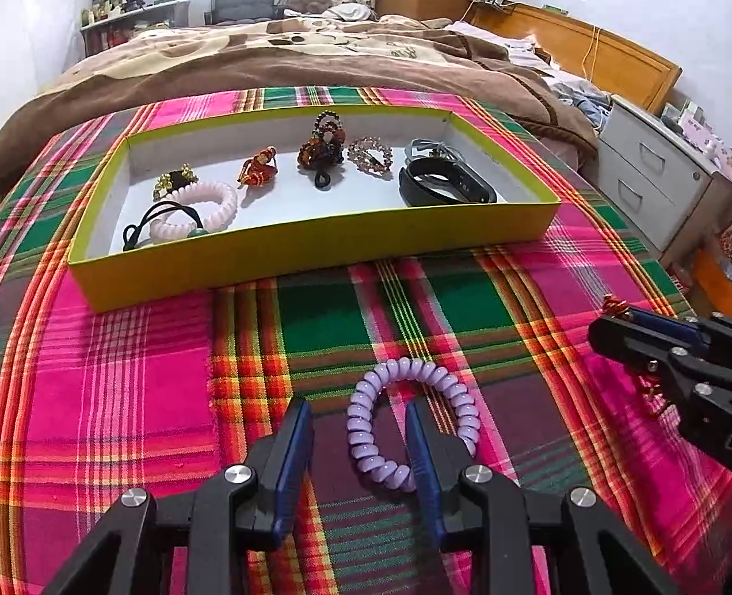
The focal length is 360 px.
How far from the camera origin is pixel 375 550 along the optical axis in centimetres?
9.6

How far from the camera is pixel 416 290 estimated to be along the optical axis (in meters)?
0.18

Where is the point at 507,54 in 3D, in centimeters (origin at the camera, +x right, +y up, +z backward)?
(58.9, 102.1, -113.7)

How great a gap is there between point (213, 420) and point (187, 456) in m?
0.02

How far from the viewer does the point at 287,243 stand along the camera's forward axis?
0.15m

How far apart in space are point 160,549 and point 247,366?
0.09 meters

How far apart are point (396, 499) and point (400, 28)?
158.7cm

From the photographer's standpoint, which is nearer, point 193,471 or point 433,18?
point 193,471

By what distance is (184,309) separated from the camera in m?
0.15

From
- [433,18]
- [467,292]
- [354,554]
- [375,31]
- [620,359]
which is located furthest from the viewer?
[433,18]

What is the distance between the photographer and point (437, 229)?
181 mm

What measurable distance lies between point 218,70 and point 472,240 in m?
0.74

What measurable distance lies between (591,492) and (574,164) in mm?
1086

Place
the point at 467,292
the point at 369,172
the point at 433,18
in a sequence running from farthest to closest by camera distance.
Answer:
the point at 433,18 → the point at 369,172 → the point at 467,292

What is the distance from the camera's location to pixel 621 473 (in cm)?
11.9

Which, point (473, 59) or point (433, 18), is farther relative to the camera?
point (433, 18)

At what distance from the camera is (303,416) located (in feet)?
0.35

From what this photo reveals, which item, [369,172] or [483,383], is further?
[369,172]

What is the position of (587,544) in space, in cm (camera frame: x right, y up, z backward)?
(4.6, -5.0, -4.8)

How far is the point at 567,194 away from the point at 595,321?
0.20 metres

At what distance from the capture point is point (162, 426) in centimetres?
11.3

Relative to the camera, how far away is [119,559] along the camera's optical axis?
42 millimetres

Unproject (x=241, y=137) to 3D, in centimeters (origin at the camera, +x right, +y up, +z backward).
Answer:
(-9.5, 12.5, -24.2)
